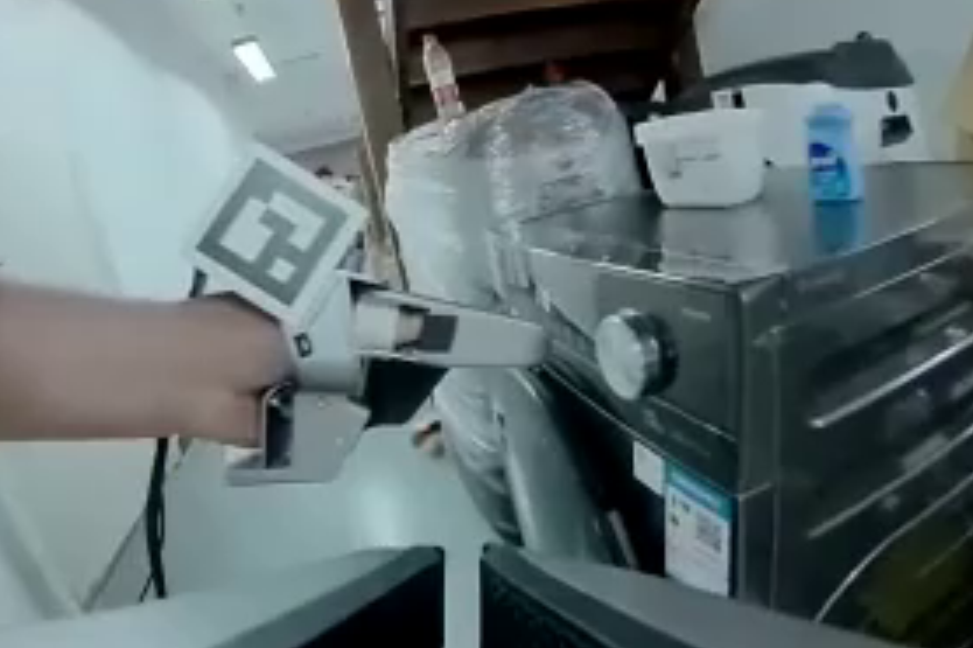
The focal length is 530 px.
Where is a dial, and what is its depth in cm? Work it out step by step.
Pixel: (638, 352)
Endpoints: (620, 310), (648, 393)
Size in the image = √((648 − 620)² + (393 − 310)²) = 88 px
Actual size ≈ 6.2 cm
Depth = focal length × actual size / size in the image = 530 × 6.2 / 88 = 37.3 cm
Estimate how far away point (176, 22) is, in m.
3.290
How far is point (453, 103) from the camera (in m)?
1.332
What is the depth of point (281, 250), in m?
0.230
